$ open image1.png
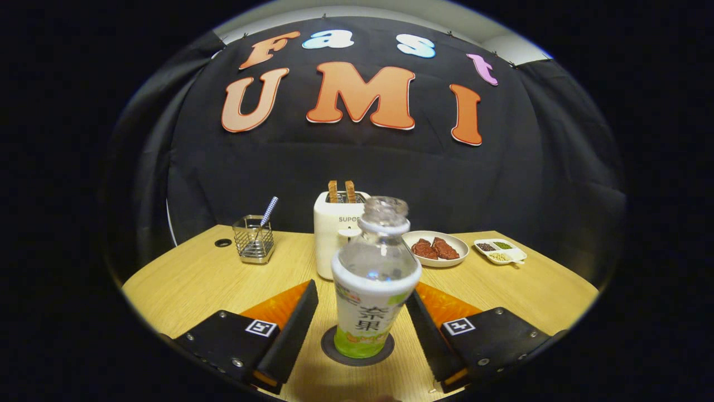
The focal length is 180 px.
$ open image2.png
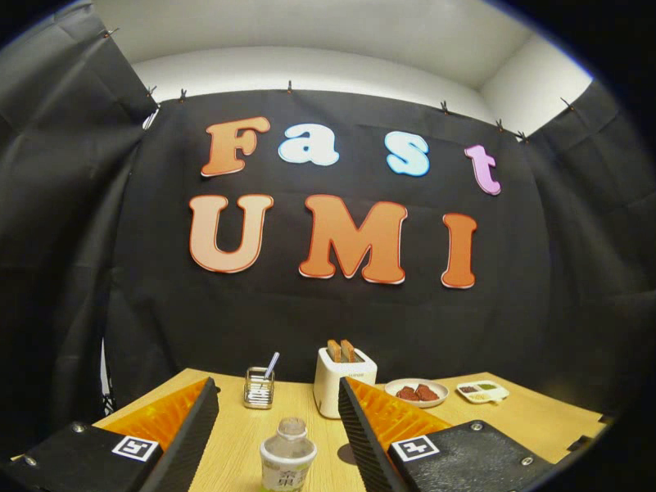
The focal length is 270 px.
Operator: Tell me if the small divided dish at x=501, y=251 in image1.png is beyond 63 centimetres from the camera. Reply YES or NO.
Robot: NO
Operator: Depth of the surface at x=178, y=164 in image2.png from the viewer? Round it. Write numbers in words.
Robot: eighty-nine centimetres
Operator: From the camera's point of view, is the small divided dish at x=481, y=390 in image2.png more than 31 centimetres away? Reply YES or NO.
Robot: YES
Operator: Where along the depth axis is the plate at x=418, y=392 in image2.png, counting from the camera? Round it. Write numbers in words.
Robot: sixty-one centimetres
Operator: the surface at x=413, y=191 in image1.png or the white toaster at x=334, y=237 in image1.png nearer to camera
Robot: the white toaster at x=334, y=237 in image1.png
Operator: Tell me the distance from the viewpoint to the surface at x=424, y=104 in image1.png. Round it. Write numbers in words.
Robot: fifty-three centimetres
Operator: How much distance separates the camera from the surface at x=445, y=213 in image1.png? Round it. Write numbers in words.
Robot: sixty-four centimetres
